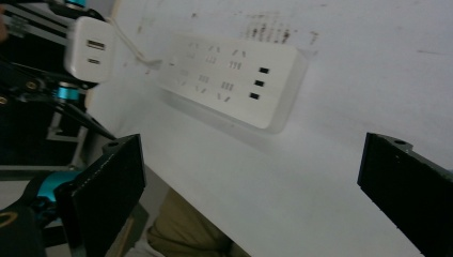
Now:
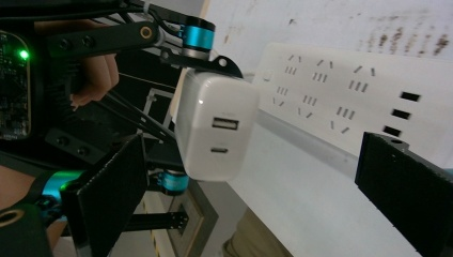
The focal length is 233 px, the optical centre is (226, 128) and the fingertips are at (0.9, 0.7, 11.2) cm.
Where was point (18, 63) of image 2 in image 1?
out of view
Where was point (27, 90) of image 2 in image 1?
out of view
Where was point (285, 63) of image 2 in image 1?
[186, 50]
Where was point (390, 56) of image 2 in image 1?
[254, 42]
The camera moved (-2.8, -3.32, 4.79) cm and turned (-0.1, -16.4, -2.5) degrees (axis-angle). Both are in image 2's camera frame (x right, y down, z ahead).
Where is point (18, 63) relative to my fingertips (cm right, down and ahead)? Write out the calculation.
Match in image 1: out of view, so can't triangulate
Depth by eye ≈ 8.3 cm
Right of the camera = (x − centre x) × depth / focal length = (18 − 226) × 8.3 / 233 = -7.4 cm
Down from the camera = (y − centre y) × depth / focal length = (63 − 128) × 8.3 / 233 = -2.3 cm
From the fingertips = (right, down, depth) − fingertips = (-7.4, -2.3, 8.3) − (0.9, 0.7, 11.2) = (-8.3, -3.0, -2.9) cm
Between the fingers? no
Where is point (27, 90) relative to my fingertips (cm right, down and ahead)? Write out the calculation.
Match in image 1: out of view, so can't triangulate
Depth by eye ≈ 8.6 cm
Right of the camera = (x − centre x) × depth / focal length = (27 − 226) × 8.6 / 233 = -7.3 cm
Down from the camera = (y − centre y) × depth / focal length = (90 − 128) × 8.6 / 233 = -1.4 cm
From the fingertips = (right, down, depth) − fingertips = (-7.3, -1.4, 8.6) − (0.9, 0.7, 11.2) = (-8.2, -2.1, -2.6) cm
Between the fingers? no
